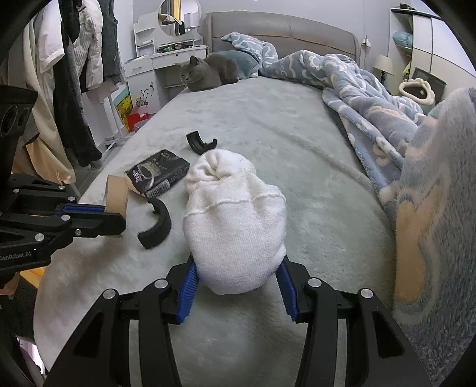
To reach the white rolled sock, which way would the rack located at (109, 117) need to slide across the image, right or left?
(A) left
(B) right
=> B
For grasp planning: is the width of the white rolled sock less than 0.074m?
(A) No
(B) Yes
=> B
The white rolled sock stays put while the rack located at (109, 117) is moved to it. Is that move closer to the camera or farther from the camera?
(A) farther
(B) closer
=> B
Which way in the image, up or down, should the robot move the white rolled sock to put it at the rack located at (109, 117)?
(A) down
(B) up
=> B
